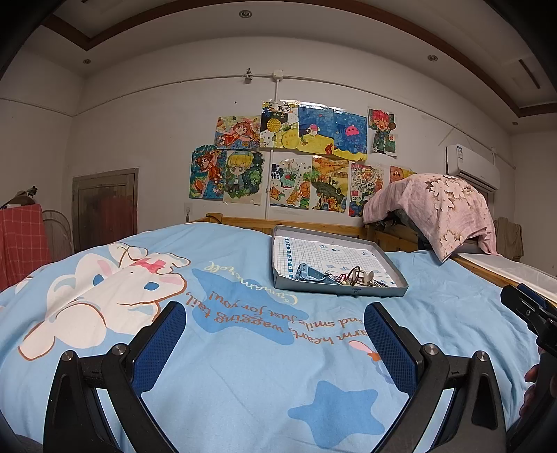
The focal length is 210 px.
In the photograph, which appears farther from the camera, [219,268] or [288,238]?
[288,238]

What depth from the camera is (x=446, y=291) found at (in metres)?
0.402

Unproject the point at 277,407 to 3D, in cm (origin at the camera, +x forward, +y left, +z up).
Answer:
(15.9, -0.2, -15.4)

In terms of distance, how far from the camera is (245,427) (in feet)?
0.435

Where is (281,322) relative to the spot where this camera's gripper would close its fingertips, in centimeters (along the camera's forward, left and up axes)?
(18.1, -0.9, -8.6)

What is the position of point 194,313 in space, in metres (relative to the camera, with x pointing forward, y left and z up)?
(0.264, 0.108, -0.094)

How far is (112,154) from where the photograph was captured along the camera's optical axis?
1.311 metres

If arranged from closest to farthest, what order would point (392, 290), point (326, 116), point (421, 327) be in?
point (421, 327) → point (392, 290) → point (326, 116)

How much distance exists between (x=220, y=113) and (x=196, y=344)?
1.497 m

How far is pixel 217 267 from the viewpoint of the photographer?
40.9cm

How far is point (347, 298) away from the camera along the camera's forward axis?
1.445 ft

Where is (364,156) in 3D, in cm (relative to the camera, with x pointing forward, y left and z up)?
(133.5, -62.7, 60.7)

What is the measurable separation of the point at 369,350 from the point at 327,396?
0.105m

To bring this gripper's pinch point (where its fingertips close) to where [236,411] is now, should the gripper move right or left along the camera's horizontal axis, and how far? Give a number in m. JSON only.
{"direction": "left", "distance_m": 0.035}

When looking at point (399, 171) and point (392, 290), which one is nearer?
point (392, 290)

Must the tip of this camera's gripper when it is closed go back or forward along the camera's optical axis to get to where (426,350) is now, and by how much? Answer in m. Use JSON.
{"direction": "back", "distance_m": 0.073}

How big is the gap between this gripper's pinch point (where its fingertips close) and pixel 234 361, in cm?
12.9

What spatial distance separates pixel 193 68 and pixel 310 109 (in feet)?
3.260

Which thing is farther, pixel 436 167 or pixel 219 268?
pixel 436 167

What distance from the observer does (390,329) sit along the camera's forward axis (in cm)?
7.5

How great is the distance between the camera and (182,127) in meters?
1.289

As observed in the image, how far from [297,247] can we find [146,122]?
5.218ft

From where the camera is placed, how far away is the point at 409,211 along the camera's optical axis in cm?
81.4

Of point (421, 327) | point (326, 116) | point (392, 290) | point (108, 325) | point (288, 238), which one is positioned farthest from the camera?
point (326, 116)

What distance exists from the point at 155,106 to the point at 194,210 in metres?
0.943

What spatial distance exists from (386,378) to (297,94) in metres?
1.601

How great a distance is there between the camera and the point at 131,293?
24.0 cm
